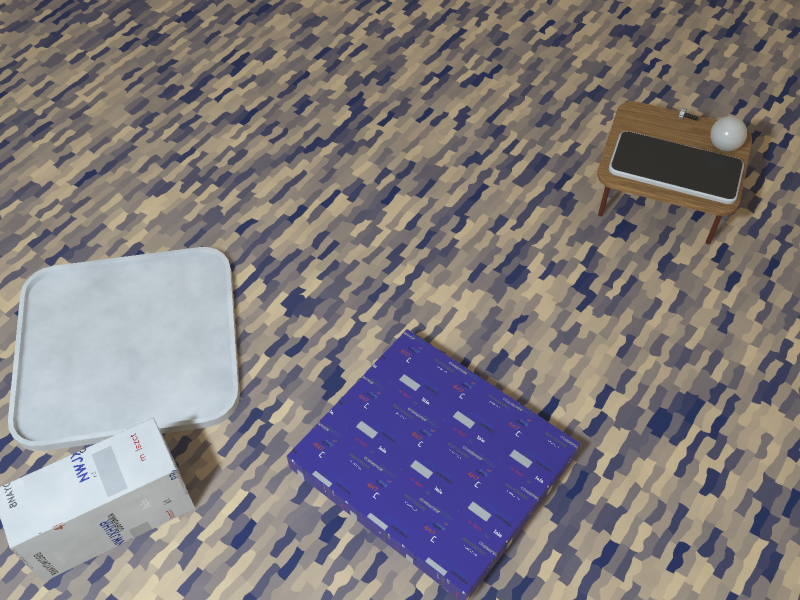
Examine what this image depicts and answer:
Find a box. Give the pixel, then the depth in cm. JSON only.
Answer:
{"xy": [434, 462], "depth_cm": 95.3}

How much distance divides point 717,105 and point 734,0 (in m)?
0.25

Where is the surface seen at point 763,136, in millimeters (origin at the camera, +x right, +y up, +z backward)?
(500, 225, -1265)

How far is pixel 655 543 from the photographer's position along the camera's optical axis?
93.4 centimetres

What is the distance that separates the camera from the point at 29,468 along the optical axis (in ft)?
3.24

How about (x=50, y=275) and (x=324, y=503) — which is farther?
(x=50, y=275)

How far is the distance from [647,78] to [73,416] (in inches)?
35.71

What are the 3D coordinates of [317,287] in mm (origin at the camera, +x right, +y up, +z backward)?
(-101, 15, -1123)

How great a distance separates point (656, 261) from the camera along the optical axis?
3.746 feet

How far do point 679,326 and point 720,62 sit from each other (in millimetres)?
487

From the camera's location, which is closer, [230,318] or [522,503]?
[522,503]

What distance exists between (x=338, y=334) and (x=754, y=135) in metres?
0.65

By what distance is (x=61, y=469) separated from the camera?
2.897 feet

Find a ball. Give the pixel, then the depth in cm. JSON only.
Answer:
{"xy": [728, 133], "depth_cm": 111.4}

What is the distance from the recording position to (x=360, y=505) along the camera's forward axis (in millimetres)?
927

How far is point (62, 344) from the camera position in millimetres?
1075

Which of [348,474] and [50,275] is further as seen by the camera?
[50,275]

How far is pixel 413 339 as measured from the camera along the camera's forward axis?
1.04m

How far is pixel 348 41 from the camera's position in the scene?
1.39 metres
